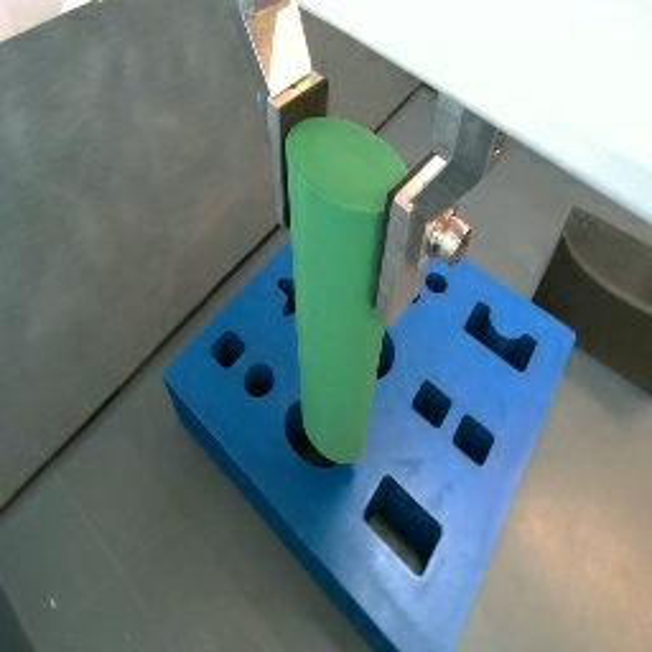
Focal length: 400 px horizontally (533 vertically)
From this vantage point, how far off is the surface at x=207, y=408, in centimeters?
27.7cm

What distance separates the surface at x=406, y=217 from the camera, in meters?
0.112m

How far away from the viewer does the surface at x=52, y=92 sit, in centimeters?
31.1cm

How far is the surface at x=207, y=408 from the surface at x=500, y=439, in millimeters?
201mm

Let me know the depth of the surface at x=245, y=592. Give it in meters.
0.268m

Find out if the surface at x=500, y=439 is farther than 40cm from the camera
no

